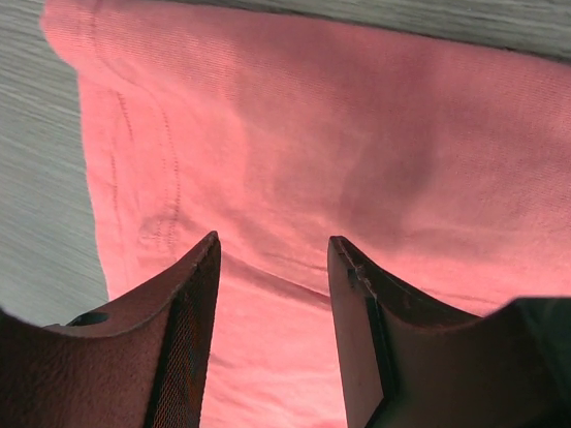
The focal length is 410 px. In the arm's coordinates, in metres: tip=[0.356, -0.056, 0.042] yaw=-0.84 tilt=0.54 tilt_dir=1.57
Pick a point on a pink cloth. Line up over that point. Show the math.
Pink cloth: pixel (281, 133)
Where the gripper would land: (301, 210)
Offset right in the image: about -0.007 m
Offset up in the image: about 0.034 m
Image right, in the arm's axes = (cos(yaw), sin(yaw)) = (cos(-0.84), sin(-0.84)) = (0.667, -0.745)
Image up, in the arm's axes = (-sin(yaw), cos(yaw)) = (0.745, 0.667)
Move = offset right * image right + offset up * image up = -0.007 * (0.667, -0.745) + 0.034 * (0.745, 0.667) = (0.021, 0.028) m
Target = tip + move = (0.356, -0.056) + (0.021, 0.028) = (0.377, -0.028) m
Length of the move = sqrt(0.021^2 + 0.028^2) = 0.035 m
Lined up before the move (within 0.02 m)? 0.035 >= 0.02, so no
